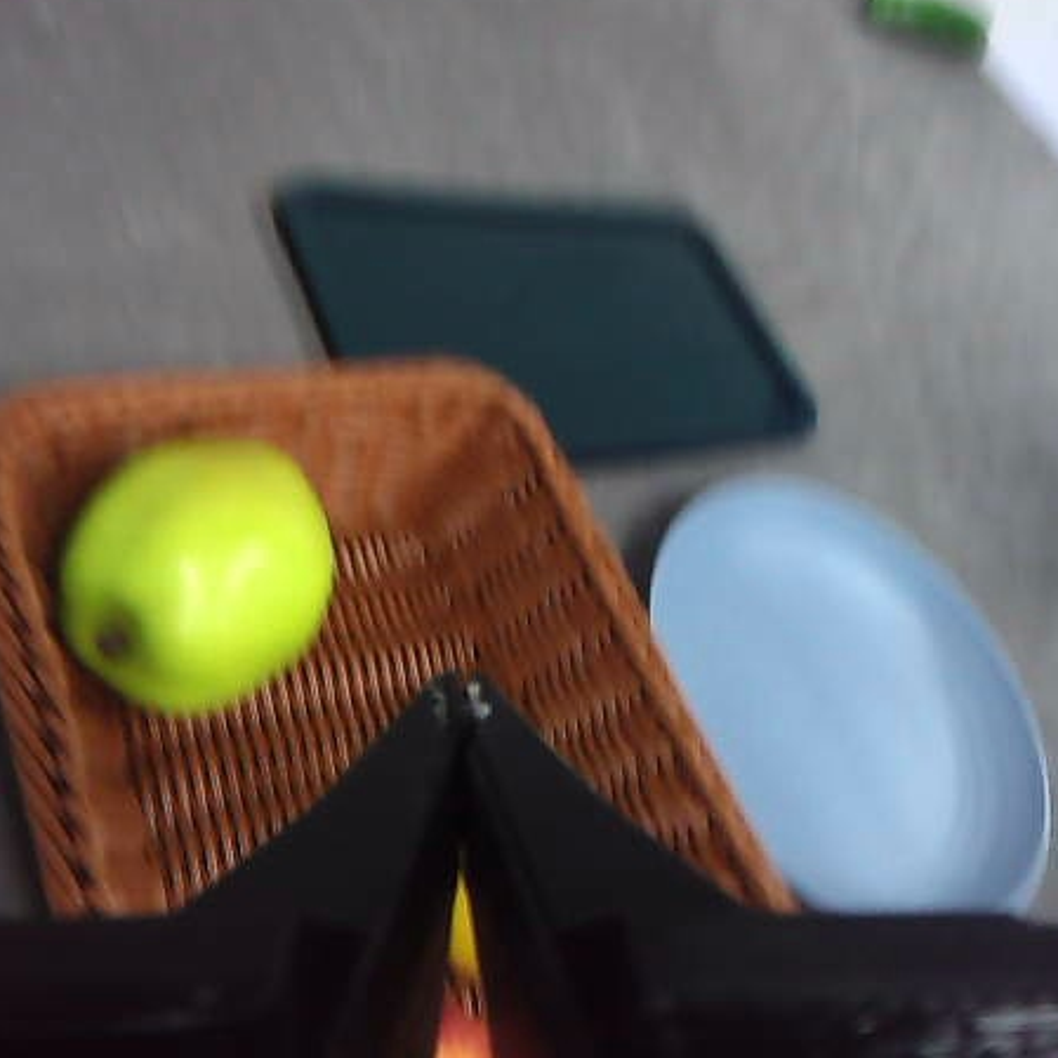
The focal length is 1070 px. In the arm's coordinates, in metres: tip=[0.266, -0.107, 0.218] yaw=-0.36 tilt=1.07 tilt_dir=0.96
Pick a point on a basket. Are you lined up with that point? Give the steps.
Basket: pixel (561, 566)
Where the gripper would land, going straight down: (136, 1044)
Offset right in the image ~ 0.107 m
Offset up in the image ~ 0.146 m
Image right, in the arm's axes = (cos(yaw), sin(yaw)) = (cos(-0.36), sin(-0.36)) = (0.936, -0.352)
Image up, in the arm's axes = (-sin(yaw), cos(yaw)) = (0.352, 0.936)
Move = offset right * image right + offset up * image up = 0.107 * (0.936, -0.352) + 0.146 * (0.352, 0.936) = (0.152, 0.099) m
New position = tip + move = (0.266, -0.107) + (0.152, 0.099) = (0.418, -0.008) m
Distance to move = sqrt(0.152**2 + 0.099**2) = 0.181 m
Lined up (within 0.02 m)? 0.181 >= 0.02, so no
